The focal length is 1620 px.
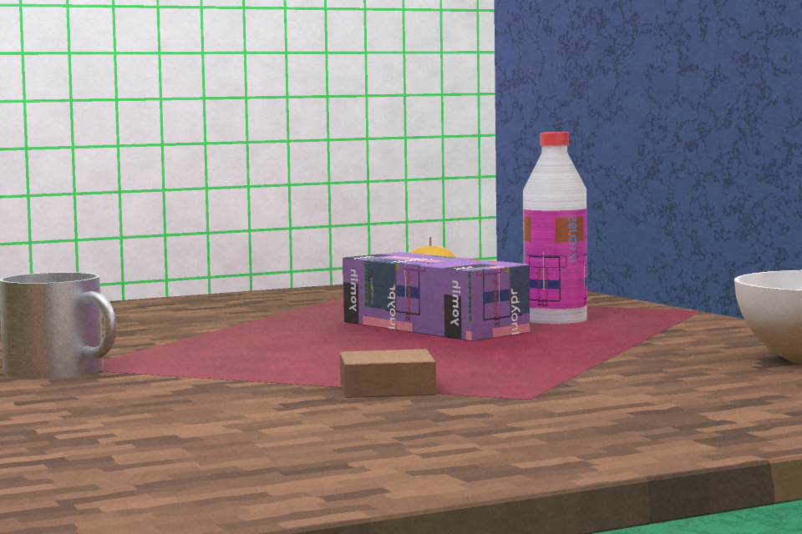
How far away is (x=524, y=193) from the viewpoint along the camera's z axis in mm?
1686

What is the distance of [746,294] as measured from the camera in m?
1.391

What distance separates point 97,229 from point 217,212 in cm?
15.1

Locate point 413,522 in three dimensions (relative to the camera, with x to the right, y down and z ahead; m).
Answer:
(0.007, 0.146, 0.923)

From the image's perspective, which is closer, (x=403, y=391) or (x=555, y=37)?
(x=403, y=391)

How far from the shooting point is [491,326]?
62.10 inches

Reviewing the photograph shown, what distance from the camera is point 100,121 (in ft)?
6.241

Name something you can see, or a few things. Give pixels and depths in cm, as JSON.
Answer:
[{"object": "mug", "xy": [54, 324], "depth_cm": 138.6}]

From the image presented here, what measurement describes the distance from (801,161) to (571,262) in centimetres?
375.9

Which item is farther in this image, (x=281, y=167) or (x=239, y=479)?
(x=281, y=167)

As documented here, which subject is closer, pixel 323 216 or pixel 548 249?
pixel 548 249

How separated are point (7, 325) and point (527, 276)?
1.672 ft

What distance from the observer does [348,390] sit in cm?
127.6

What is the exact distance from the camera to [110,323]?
4.519ft

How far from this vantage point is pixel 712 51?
551.1 centimetres

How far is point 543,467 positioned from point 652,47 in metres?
4.854

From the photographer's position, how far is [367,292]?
167.6 centimetres

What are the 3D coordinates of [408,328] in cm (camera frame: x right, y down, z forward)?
(0.7, 6.2, 163.1)
